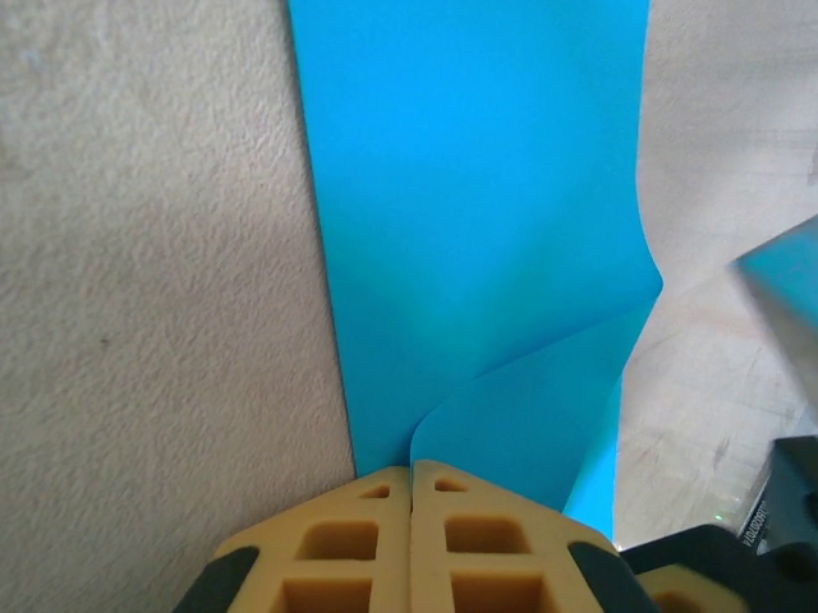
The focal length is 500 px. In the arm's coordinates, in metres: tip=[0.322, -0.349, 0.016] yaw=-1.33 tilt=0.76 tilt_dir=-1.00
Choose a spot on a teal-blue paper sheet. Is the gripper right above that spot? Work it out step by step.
Teal-blue paper sheet: at (472, 216)
Going straight down, the gripper lands at: (404, 482)
Gap right in the image ≈ 0.014 m
Gap up in the image ≈ 0.049 m
Image right, in the arm's axes = (cos(yaw), sin(yaw)) = (cos(-1.33), sin(-1.33)) = (0.238, -0.971)
Image up, in the arm's axes = (-sin(yaw), cos(yaw)) = (0.971, 0.238)
Move = gap right × image right + gap up × image up = 0.014 × (0.238, -0.971) + 0.049 × (0.971, 0.238) = (0.051, -0.002) m
Goal = tip + move = (0.322, -0.349) + (0.051, -0.002) = (0.373, -0.351) m
Length of the move = √(0.051² + (-0.002)²) = 0.051 m
Lined up (within 0.02 m)? 0.051 ≥ 0.02, so no
